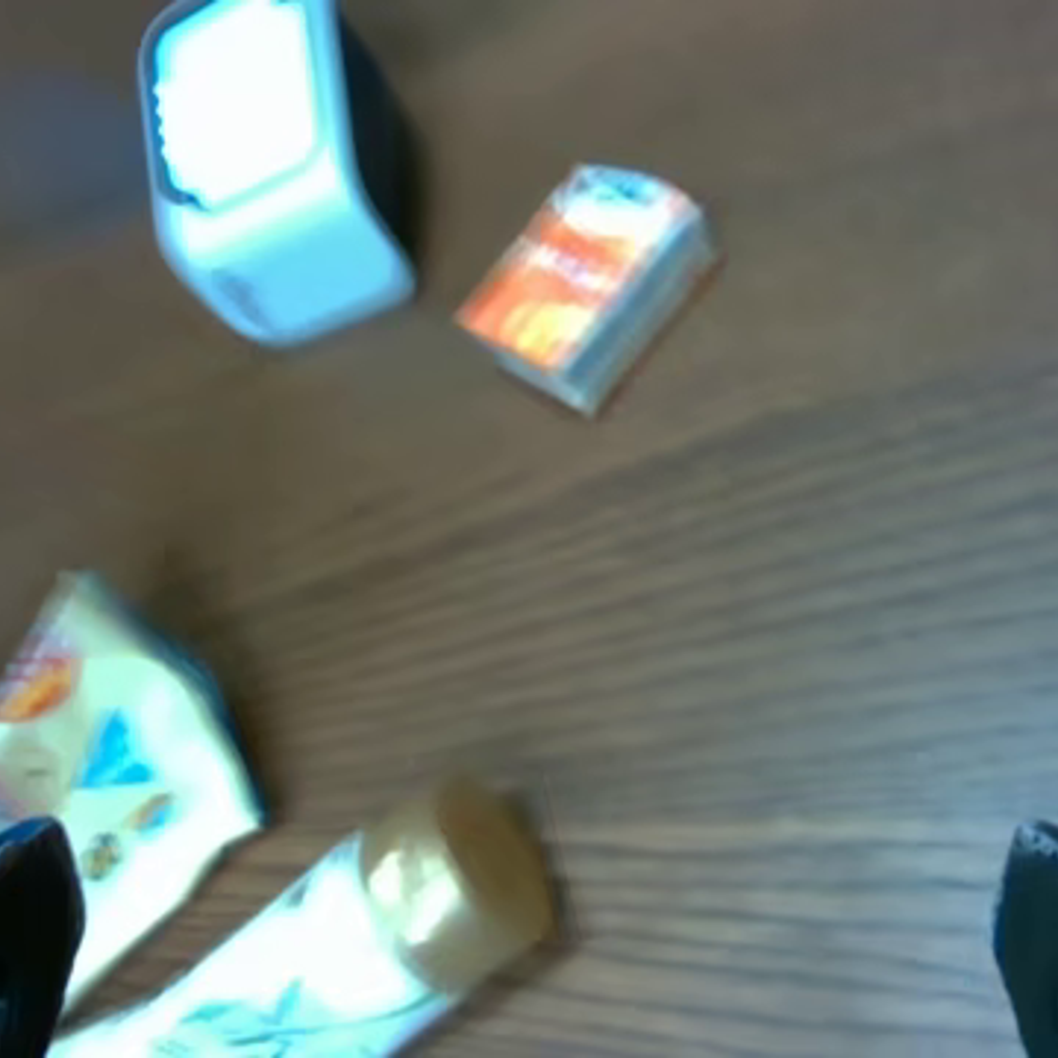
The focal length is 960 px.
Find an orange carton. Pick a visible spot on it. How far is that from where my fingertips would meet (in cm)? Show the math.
Where the fingertips would meet: pixel (530, 875), depth: about 9.5 cm
Orange carton: pixel (609, 260), depth: about 30.5 cm
Ahead = object depth - fingertip depth = 30.5 - 9.5 = 21.0 cm
Right of the fingertips: about 2.5 cm
Down from the fingertips: about -12.0 cm
Total distance = sqrt(ahead^2 + right^2 + down^2) = sqrt(21.0^2 + 2.5^2 + (-12.0)^2) = 24.3 cm
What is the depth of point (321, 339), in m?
0.41
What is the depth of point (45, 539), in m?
0.45
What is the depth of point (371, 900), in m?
0.23
